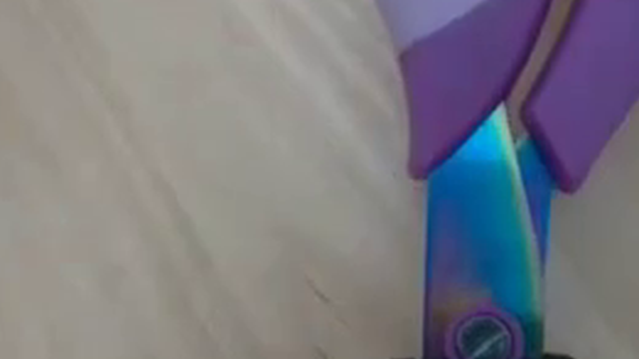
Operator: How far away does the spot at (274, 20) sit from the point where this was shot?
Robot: 13.1 cm
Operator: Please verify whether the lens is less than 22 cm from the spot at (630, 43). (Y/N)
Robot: Y
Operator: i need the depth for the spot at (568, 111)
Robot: 9.7 cm
